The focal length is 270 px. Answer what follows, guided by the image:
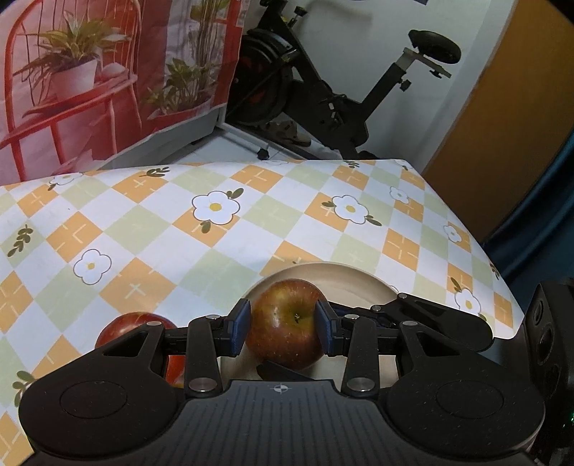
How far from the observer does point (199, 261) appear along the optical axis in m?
0.25

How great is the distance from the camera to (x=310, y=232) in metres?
0.31

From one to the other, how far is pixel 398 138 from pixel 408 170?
0.87 metres

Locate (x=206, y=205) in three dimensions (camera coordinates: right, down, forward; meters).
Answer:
(-0.088, -0.044, 0.302)

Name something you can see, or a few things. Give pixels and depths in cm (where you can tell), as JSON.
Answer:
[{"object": "exercise bike", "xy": [323, 93], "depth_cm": 88.2}, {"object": "counter", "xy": [151, 229], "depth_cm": 26.2}, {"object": "red apple", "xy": [135, 324]}, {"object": "cream plate", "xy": [353, 278], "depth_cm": 25.8}, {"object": "russet apple", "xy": [287, 324], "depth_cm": 15.1}]

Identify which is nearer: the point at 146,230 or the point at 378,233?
the point at 146,230

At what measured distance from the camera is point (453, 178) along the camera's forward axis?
0.68m

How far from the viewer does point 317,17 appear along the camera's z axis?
0.97 metres

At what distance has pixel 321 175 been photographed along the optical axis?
1.299 feet

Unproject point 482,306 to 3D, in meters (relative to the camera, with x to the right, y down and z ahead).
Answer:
(0.294, 0.094, 0.303)

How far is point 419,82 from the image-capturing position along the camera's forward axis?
971mm

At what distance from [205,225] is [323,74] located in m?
1.25

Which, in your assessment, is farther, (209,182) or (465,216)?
(465,216)

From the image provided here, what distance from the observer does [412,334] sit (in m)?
0.09

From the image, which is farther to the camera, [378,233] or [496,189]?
[496,189]

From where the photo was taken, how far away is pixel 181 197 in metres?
0.30

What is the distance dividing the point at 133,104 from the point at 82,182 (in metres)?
0.57

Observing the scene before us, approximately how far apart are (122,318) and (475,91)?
847 millimetres
